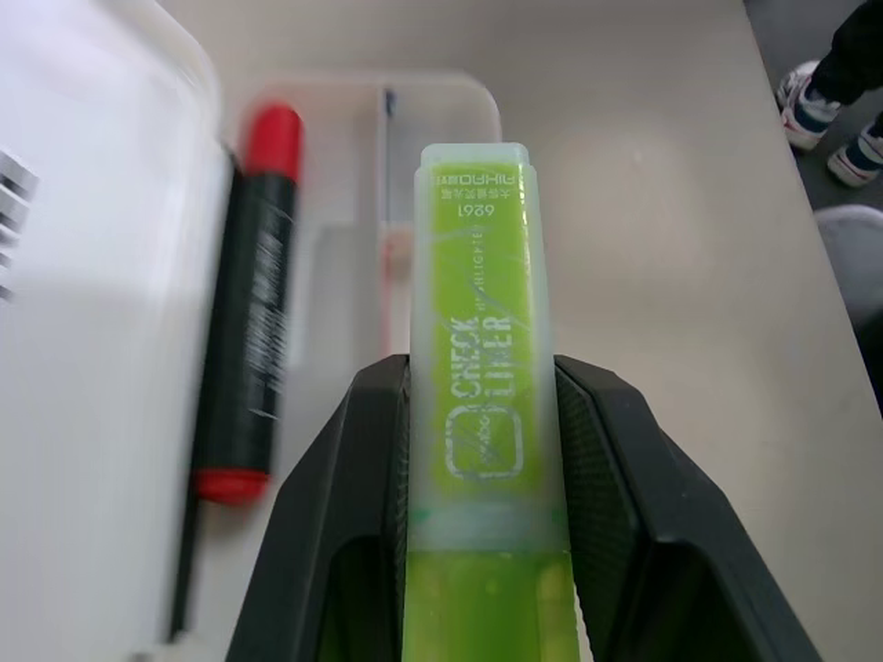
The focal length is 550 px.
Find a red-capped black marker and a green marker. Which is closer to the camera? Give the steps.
Red-capped black marker: pixel (246, 348), depth ~ 16.5 cm
Green marker: pixel (489, 579), depth ~ 7.7 cm
Comparison: 7.7 < 16.5
Answer: green marker
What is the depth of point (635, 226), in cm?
20.0
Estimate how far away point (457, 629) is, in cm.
7.6
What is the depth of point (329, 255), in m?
0.188
